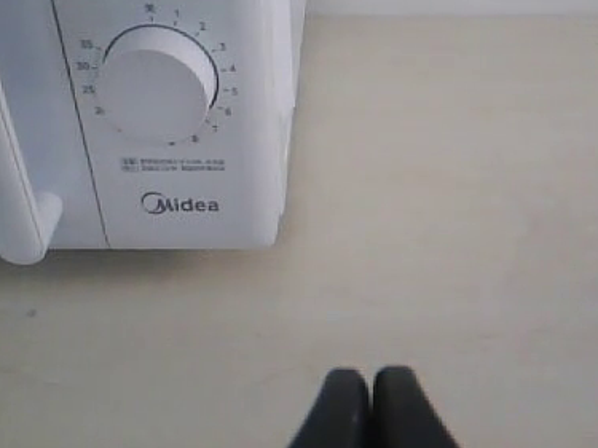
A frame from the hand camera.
What's the distance to the handle from the camera position?

35 cm

